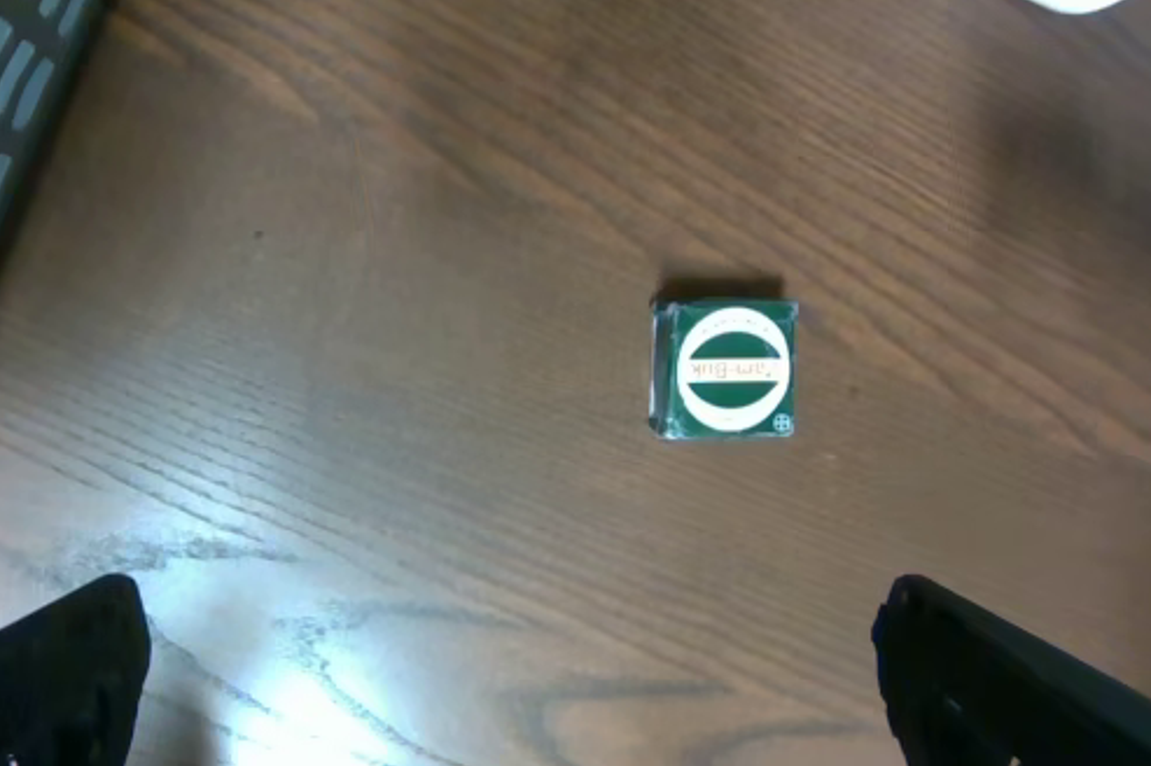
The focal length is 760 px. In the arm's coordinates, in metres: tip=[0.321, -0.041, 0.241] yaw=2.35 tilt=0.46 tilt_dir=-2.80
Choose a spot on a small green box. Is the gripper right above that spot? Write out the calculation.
Small green box: at (724, 339)
Where the gripper would land: (385, 404)
Error right in the picture ~ 0.150 m
Error up in the picture ~ 0.031 m
Picture right, in the arm's axes = (cos(yaw), sin(yaw)) = (cos(2.35), sin(2.35)) = (-0.703, 0.711)
Picture up, in the arm's axes = (-sin(yaw), cos(yaw)) = (-0.711, -0.703)
Move = error right * picture right + error up * picture up = 0.150 * (-0.703, 0.711) + 0.031 * (-0.711, -0.703) = (-0.127, 0.085) m
New position = tip + move = (0.321, -0.041) + (-0.127, 0.085) = (0.194, 0.044) m
Distance to move = sqrt((-0.127)**2 + 0.085**2) = 0.153 m
Lined up (within 0.02 m)? 0.153 >= 0.02, so no
